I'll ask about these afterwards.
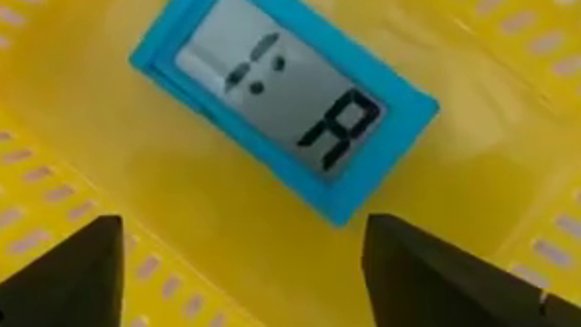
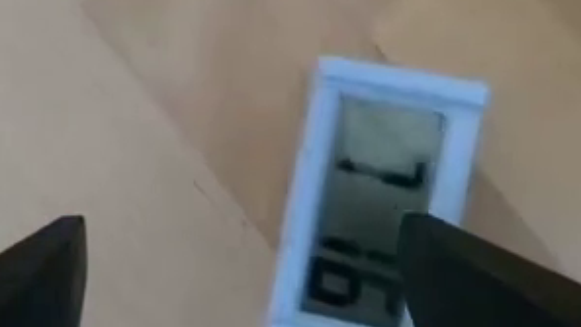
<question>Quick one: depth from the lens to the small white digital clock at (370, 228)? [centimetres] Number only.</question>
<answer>13.8</answer>
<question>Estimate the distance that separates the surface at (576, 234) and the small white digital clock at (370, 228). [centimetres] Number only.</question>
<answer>4.9</answer>
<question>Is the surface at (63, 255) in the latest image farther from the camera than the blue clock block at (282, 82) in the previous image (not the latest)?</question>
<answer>no</answer>
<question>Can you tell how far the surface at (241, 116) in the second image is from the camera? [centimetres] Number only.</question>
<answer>14.8</answer>
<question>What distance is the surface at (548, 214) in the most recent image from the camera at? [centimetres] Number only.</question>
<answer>15.3</answer>
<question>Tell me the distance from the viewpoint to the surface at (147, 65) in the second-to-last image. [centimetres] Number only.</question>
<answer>14.4</answer>
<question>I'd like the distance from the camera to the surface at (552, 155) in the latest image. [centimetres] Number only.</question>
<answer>15.2</answer>
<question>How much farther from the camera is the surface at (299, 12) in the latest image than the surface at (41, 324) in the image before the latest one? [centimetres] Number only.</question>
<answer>8.3</answer>
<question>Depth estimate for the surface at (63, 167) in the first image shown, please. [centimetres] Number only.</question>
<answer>15.6</answer>
